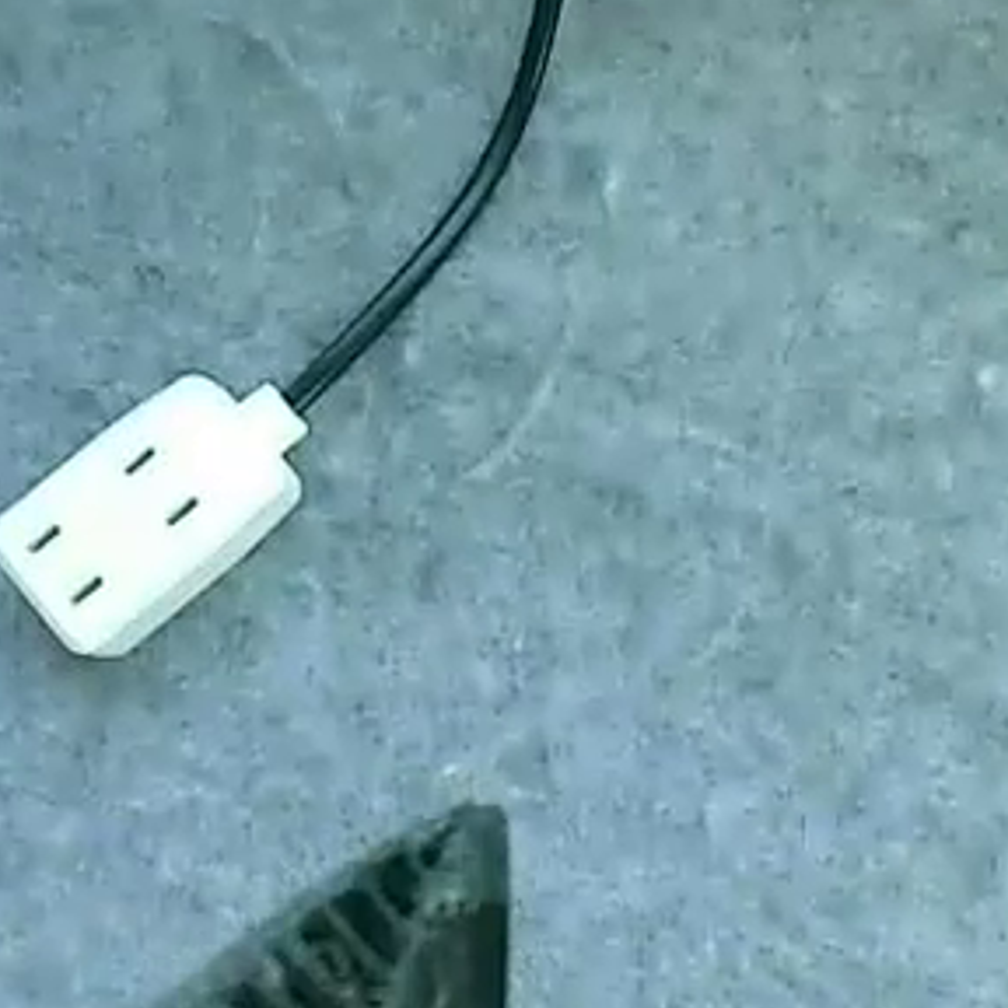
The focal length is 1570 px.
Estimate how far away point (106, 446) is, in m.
0.283
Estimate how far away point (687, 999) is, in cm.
29.3
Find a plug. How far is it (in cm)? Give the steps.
Pixel: (183, 481)
Edges: (33, 608), (286, 402)
Size in the image = sqrt((286 - 33)**2 + (608 - 402)**2) = 326 px
Actual size ~ 5.7 cm
Distance from the camera = focal length * actual size / size in the image = 1570 * 5.7 / 326 = 27.5 cm
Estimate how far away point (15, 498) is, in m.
0.300
